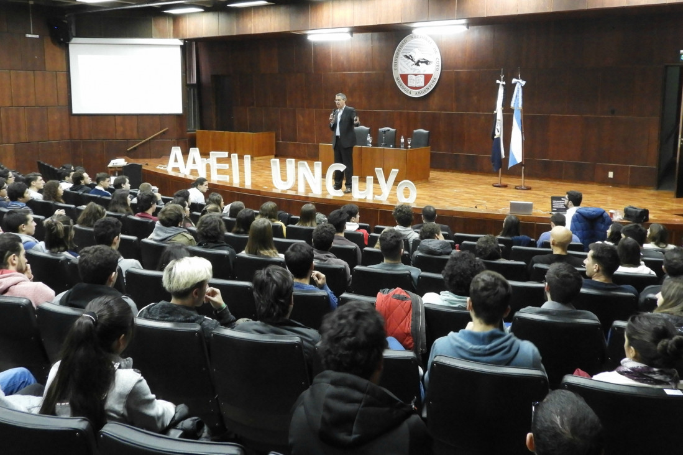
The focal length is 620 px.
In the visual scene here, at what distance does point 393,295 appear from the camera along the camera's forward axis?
2.99 meters

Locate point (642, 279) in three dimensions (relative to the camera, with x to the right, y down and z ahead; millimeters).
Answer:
(1932, 333, 3965)

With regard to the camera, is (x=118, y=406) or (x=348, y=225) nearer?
(x=118, y=406)

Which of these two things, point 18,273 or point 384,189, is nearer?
point 18,273

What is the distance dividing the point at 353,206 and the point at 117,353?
433 cm

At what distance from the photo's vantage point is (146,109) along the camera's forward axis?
1433 centimetres

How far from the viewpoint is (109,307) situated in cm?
209

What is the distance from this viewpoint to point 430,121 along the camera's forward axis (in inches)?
486

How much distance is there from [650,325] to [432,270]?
2510mm

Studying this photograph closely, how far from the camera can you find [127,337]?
6.99ft

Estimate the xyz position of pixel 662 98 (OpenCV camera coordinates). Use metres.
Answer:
(5.13, -2.06, 9.87)

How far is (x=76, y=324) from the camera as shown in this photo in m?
1.92

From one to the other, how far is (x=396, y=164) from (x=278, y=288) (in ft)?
26.3

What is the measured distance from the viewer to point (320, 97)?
13.9m

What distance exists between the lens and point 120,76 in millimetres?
13891

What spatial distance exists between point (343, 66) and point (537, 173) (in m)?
4.81

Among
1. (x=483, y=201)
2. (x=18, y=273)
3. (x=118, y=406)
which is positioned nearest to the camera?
(x=118, y=406)

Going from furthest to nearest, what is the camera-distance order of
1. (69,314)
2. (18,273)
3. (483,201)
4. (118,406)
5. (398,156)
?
1. (398,156)
2. (483,201)
3. (18,273)
4. (69,314)
5. (118,406)

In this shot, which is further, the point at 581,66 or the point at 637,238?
the point at 581,66

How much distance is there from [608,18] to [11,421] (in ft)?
34.8

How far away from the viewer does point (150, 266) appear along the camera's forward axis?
482 centimetres

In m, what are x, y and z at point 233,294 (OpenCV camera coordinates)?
(-0.61, 0.38, 3.49)

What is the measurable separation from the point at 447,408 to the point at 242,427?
894mm
